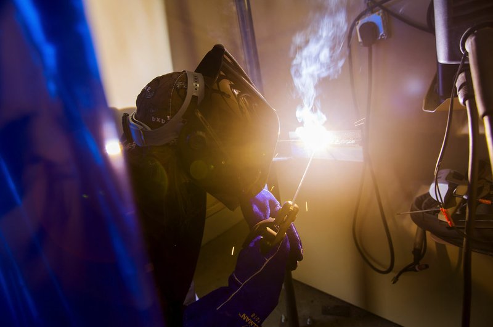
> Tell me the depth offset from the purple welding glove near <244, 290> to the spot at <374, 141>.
~29.5 cm
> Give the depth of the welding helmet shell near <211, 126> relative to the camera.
~65.5 cm
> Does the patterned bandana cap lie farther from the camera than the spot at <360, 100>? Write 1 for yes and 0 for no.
0
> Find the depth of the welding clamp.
~64.7 cm
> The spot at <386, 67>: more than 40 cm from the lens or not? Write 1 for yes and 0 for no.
1
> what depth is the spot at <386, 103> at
~88.2 cm
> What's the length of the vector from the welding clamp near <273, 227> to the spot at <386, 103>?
~54.0 cm
